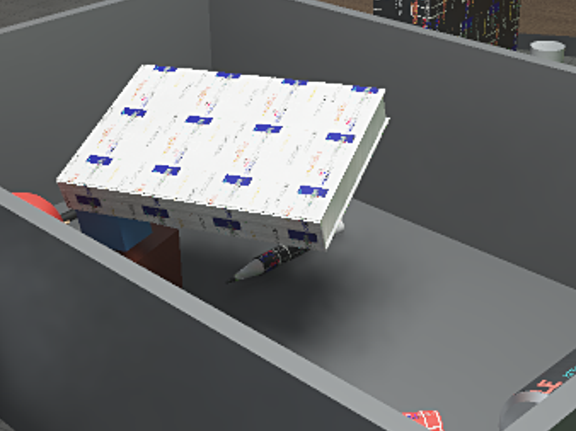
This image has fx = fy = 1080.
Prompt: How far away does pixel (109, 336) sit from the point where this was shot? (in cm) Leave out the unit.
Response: 54.8

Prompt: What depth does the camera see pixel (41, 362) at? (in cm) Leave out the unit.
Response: 61.8

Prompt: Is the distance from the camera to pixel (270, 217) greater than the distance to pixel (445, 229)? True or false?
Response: False.

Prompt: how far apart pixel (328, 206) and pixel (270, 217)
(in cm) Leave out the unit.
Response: 3.7

